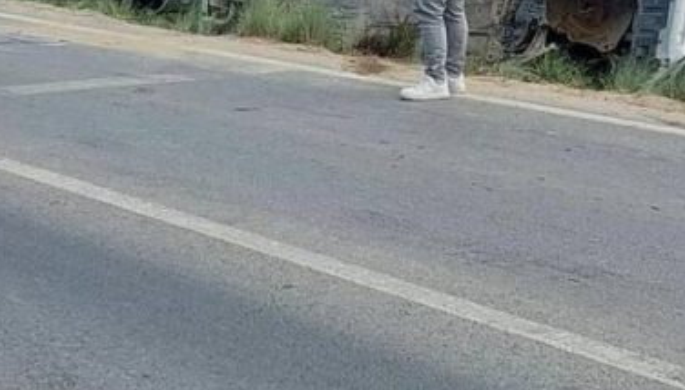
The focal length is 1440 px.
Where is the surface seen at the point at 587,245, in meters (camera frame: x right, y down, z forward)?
(0.94, 0.19, 5.61)

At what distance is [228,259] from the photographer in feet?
17.4

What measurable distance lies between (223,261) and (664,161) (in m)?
2.81

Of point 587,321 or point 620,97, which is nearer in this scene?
point 587,321

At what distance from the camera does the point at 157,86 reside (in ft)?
29.2

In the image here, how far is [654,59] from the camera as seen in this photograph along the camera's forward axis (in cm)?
960

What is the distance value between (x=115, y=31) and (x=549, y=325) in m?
7.78

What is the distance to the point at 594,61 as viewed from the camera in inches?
399

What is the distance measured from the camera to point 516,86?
9.55 metres

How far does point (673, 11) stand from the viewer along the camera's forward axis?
9.53m

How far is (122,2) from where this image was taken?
46.0 ft

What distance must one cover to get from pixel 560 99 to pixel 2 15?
5676 mm

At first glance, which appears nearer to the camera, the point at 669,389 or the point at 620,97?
the point at 669,389

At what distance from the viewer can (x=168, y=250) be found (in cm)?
539

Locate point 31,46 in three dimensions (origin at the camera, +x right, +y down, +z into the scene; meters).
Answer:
(-2.30, -1.10, 10.56)

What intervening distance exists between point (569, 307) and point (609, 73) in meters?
5.37

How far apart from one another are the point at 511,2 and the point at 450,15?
65.8 inches

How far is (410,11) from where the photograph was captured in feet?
35.0

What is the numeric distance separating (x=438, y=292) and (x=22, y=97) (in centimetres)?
410

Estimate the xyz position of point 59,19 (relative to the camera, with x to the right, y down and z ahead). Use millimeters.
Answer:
(-2513, -1559, 12662)
